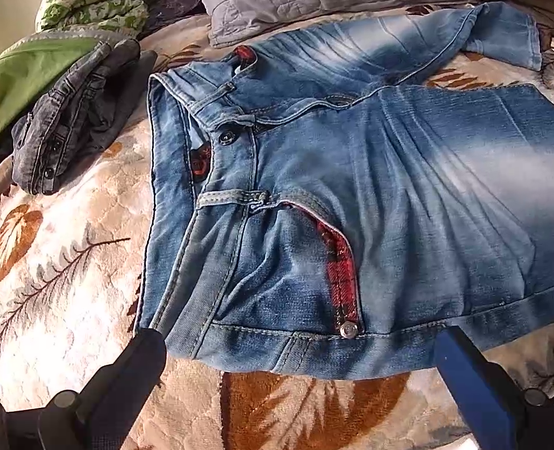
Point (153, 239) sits 23 cm from the camera.
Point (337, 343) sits 16 cm from the camera.
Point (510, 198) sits 20 cm from the camera.
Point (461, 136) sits 23 cm from the camera.
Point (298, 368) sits 16 cm from the camera.
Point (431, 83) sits 31 cm from the camera.
